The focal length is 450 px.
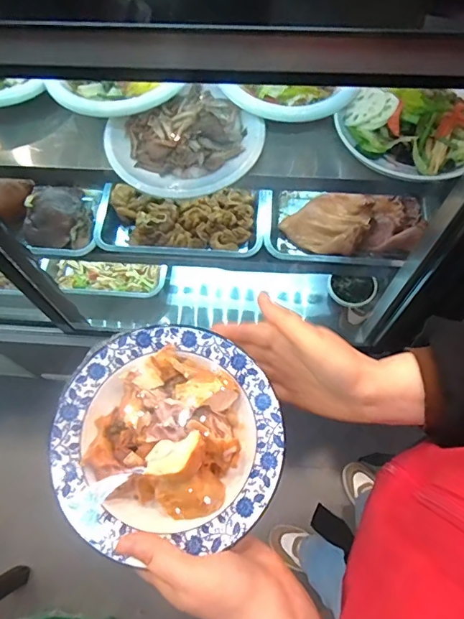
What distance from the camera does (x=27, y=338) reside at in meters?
1.006

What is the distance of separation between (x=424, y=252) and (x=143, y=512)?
2.189 ft

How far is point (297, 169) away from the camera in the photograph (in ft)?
2.260

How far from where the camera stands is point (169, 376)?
13.91 inches

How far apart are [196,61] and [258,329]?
22.7 centimetres

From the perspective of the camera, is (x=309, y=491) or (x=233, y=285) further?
(x=309, y=491)

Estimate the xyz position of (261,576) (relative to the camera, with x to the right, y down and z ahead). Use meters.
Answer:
(0.020, 0.177, 0.296)

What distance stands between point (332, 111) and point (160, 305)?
620mm

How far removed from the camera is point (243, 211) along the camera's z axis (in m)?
0.821

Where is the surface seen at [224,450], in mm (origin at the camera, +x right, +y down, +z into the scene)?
(-6, 104, 330)

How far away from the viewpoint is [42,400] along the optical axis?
1.269 metres

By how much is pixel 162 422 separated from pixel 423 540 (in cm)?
18.1

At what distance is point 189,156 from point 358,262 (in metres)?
0.353

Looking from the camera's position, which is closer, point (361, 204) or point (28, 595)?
point (361, 204)

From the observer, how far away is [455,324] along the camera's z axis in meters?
0.356

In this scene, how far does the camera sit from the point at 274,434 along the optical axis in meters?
0.339

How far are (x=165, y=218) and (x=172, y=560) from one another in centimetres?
60.2

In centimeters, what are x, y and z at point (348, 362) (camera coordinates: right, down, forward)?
(8.9, 4.1, 34.1)

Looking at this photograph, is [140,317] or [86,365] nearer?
[86,365]

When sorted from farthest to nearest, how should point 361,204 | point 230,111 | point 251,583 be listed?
point 361,204 > point 230,111 > point 251,583

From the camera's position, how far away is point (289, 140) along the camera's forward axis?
66.8 cm

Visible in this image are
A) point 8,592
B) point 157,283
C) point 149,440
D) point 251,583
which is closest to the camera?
point 251,583

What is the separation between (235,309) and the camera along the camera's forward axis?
1.104m
